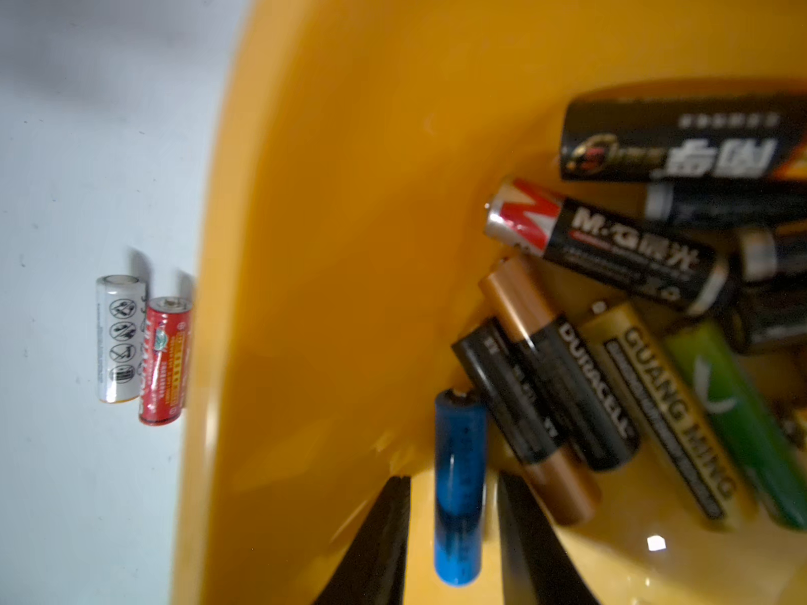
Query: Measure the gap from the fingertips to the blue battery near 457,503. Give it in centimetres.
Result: 0.8
